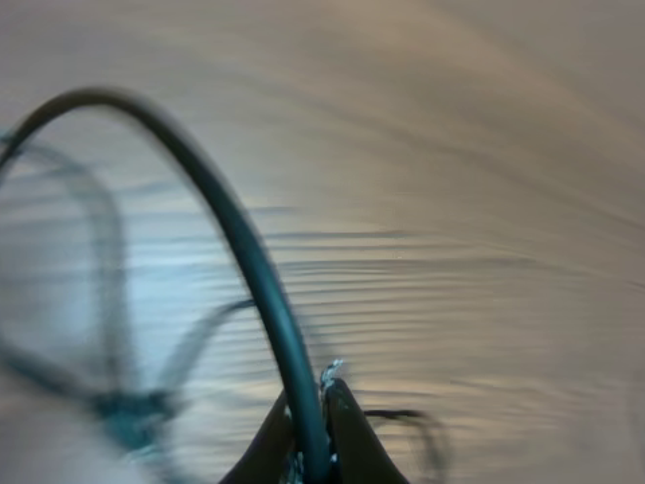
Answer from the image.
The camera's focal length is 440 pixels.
Question: What's the depth of point (284, 162) in this frame?
a. 12 cm
b. 31 cm
c. 19 cm
d. 52 cm
Answer: b

Question: What depth does the camera see point (212, 166) at?
a. 53 cm
b. 15 cm
c. 98 cm
d. 28 cm
Answer: d

Question: If I'm looking through this camera, how far away is point (395, 35)?
a. 20 cm
b. 40 cm
c. 10 cm
Answer: b

Question: depth check: point (465, 163) beyond point (83, 299)?
a. Yes
b. No
Answer: a

Question: In this image, which is closer: point (644, 272) or point (480, 401)?
a. point (644, 272)
b. point (480, 401)
Answer: b

Question: Could you work out the distance between point (212, 166) and point (395, 35)?
a. 3 cm
b. 11 cm
c. 23 cm
d. 5 cm
Answer: c

